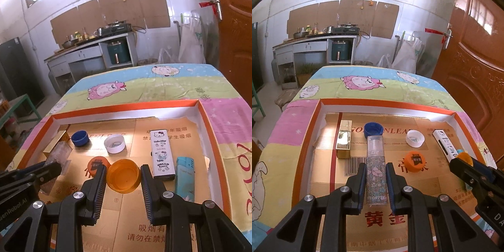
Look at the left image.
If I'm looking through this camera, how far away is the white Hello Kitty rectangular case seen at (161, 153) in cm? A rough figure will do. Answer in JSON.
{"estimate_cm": 17}
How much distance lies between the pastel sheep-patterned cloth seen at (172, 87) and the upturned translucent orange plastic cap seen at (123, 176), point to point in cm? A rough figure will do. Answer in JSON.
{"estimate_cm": 28}
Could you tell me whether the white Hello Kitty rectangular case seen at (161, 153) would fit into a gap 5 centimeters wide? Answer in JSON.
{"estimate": true}
